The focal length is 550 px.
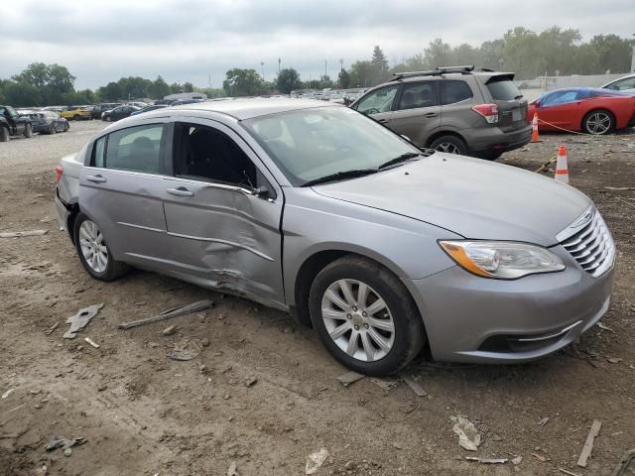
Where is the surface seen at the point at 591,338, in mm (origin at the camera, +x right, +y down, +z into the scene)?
(1798, 660, 3596)

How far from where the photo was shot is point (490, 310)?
111 inches

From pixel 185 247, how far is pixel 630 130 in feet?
45.4

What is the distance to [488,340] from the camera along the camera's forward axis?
2906mm

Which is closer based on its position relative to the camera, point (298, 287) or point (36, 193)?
point (298, 287)

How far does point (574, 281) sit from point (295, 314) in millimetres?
1712

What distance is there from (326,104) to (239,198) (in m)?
1.52

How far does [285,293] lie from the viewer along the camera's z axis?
3607 millimetres

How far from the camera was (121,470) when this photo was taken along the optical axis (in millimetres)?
2734

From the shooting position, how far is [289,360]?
3646 mm

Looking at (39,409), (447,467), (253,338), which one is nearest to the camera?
(447,467)

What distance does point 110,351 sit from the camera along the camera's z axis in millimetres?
3988

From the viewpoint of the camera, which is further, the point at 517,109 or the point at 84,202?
the point at 517,109

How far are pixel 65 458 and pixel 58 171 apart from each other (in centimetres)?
360

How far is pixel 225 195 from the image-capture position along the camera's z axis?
3848 millimetres

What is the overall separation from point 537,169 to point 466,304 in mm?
7480

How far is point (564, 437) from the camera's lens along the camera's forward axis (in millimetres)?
2715

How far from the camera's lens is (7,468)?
9.23 ft

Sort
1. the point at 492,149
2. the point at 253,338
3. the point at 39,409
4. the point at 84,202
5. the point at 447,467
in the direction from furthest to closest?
the point at 492,149 → the point at 84,202 → the point at 253,338 → the point at 39,409 → the point at 447,467

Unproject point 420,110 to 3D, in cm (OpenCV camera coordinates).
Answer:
(173, -215, 926)

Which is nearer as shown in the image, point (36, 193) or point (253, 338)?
point (253, 338)

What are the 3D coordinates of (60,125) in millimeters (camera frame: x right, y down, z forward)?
(-14948, -6538, 31859)

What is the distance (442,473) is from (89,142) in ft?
14.3
